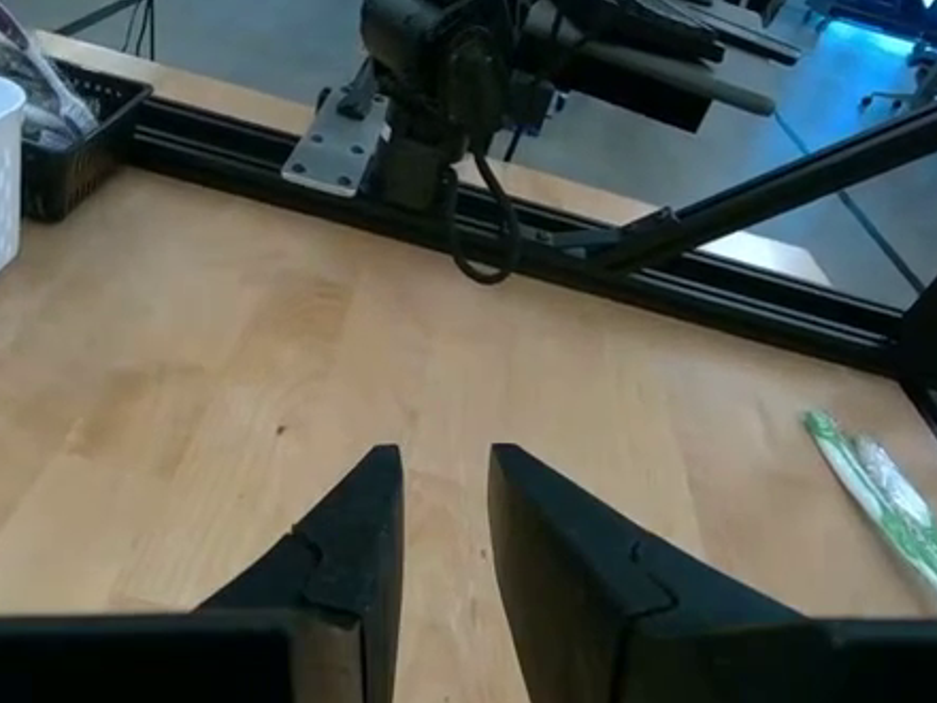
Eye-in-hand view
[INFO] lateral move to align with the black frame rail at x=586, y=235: Right by 12.5cm
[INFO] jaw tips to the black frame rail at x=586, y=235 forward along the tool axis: 35.3cm
